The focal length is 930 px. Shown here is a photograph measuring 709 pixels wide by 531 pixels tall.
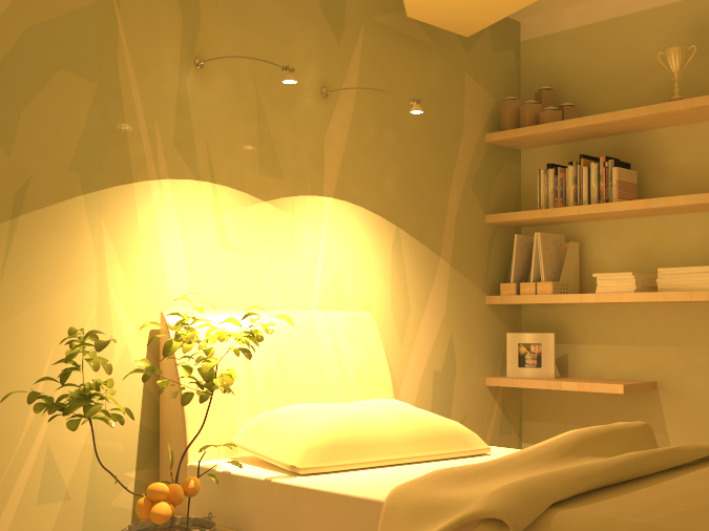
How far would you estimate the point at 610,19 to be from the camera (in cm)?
448

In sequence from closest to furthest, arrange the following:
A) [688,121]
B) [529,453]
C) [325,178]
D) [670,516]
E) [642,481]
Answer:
[670,516]
[642,481]
[529,453]
[325,178]
[688,121]

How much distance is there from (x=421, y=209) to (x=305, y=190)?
71cm

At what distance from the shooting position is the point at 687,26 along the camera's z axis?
420cm

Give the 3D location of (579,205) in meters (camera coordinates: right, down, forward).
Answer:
(1.04, -0.28, 4.30)

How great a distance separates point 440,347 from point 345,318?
0.70m

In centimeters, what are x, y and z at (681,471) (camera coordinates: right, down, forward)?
(94, 59, 263)

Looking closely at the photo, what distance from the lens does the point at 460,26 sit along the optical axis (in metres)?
4.15

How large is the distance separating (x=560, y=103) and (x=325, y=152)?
1.45 metres

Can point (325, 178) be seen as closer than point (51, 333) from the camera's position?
No

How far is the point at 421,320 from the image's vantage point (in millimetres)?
4227

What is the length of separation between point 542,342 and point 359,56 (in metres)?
1.60

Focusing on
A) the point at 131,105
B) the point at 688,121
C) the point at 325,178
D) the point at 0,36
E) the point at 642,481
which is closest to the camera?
the point at 642,481

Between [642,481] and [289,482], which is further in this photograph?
[289,482]

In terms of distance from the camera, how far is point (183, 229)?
11.0 feet

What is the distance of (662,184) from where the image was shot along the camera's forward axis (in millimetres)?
4245

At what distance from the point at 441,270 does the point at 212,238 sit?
1.30m

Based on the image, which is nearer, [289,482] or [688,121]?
[289,482]

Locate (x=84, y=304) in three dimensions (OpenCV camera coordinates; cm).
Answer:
(-88, 13, 307)

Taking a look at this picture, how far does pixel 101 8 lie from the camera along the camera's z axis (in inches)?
125

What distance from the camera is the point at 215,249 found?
136 inches

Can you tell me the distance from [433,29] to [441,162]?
0.61 m

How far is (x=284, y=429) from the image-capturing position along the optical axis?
3.01 m
